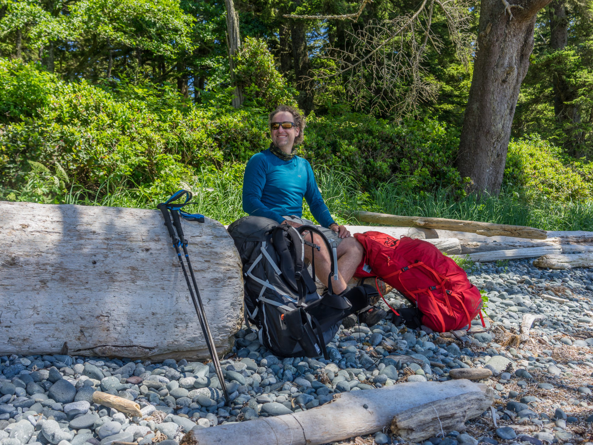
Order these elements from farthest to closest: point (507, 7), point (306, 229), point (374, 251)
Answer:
1. point (507, 7)
2. point (374, 251)
3. point (306, 229)

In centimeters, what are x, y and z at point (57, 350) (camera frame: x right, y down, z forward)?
(-143, 77, 251)

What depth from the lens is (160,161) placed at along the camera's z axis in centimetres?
512

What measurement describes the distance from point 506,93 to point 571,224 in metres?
2.61

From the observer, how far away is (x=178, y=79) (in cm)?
1731

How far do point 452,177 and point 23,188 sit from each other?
6604mm

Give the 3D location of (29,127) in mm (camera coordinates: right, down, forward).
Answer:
(-3028, -1076, 4775)

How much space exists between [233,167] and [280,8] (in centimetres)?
764

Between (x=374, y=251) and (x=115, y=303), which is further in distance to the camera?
(x=374, y=251)

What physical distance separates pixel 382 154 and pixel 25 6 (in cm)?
880

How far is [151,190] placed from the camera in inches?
191

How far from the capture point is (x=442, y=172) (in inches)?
307

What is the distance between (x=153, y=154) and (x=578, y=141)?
584 inches

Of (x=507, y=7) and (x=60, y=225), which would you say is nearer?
(x=60, y=225)

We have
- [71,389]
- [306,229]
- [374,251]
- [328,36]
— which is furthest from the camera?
[328,36]

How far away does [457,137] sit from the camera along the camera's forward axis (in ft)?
27.5

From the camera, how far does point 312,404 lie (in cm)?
225

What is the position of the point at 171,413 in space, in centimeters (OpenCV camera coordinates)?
(-64, 99, 216)

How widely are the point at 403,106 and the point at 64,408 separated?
6.58 metres

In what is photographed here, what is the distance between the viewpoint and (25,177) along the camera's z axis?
15.2 feet

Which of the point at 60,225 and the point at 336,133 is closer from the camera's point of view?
the point at 60,225

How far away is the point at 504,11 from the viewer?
6956 millimetres

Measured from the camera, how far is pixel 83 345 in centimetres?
254
